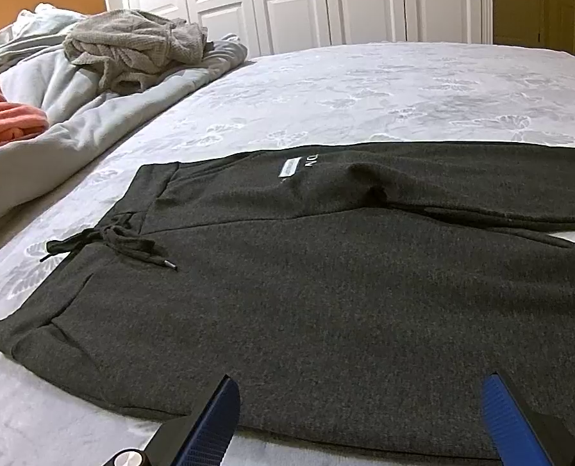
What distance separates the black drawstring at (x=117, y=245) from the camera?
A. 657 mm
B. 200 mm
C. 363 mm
C
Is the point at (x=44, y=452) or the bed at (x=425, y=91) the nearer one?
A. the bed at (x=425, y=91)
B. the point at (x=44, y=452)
B
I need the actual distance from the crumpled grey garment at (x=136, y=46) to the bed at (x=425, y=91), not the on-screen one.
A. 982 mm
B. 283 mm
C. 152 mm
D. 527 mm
A
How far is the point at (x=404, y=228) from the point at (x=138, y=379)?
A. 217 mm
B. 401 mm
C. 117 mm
A
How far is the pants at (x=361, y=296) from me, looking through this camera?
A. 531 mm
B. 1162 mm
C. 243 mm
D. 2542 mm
C
